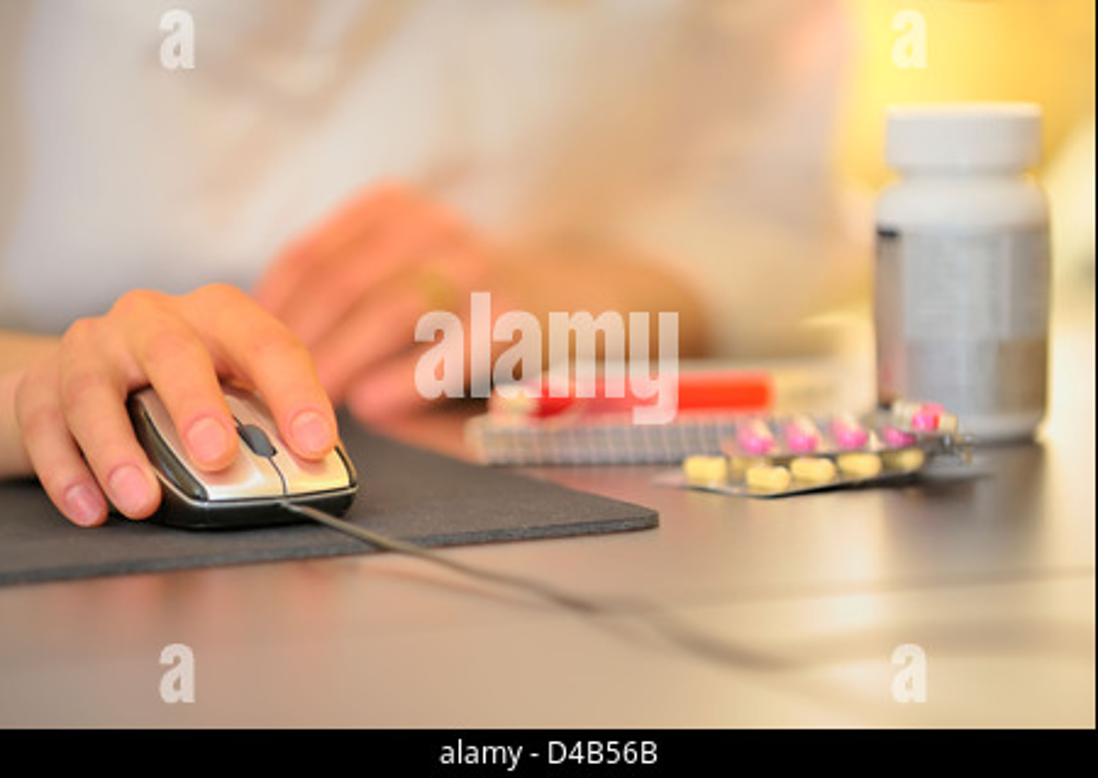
<question>Judging true size rather than image size, which is larger, the blister pack at (825, 452) or the bottle cap at (965, 135)?
[1] the blister pack [2] the bottle cap</question>
<answer>1</answer>
<question>I need the actual distance from the red pen at (601, 403) to the white pill bottle at (965, 267), not the on-screen one.
[1] 6 inches [2] 8 inches</question>
<answer>1</answer>
<question>what is distance between the blister pack at (825, 452) and the bottle cap at (965, 135)
[1] 5 inches [2] 3 inches</question>
<answer>1</answer>
<question>Which is nearest the camera out of the red pen at (601, 403) and the computer mouse at (245, 474)?
[1] the computer mouse [2] the red pen</question>
<answer>1</answer>
<question>What's the actual width across the white pill bottle at (965, 267)?
[1] 2 inches [2] 5 inches</question>
<answer>1</answer>
